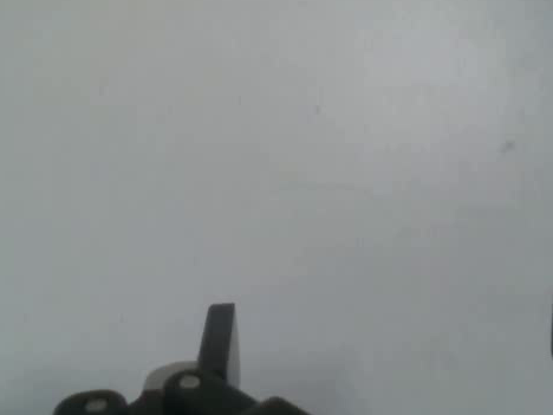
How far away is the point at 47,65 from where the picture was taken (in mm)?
296

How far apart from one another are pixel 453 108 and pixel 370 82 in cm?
3.9

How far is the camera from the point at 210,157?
30.3 cm

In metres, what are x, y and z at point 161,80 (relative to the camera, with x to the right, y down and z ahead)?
(-0.049, -0.054, 0.302)

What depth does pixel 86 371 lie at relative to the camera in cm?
29.3

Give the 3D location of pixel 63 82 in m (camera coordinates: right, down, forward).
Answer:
(-0.089, -0.052, 0.296)

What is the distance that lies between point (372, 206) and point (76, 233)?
0.414 feet

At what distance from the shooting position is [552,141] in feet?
1.062

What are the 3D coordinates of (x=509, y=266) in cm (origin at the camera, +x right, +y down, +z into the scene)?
(10.2, 2.6, 31.8)

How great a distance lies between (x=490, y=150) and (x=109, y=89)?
0.168 metres

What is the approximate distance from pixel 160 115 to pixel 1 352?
4.57 inches

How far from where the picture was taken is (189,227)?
300mm

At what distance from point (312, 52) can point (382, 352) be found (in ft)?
0.437

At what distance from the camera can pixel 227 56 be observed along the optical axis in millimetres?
306

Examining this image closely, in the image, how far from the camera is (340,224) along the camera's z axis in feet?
1.014

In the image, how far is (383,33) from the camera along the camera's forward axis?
316 mm

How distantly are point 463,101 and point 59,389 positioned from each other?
211 mm

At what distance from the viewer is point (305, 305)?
305 mm
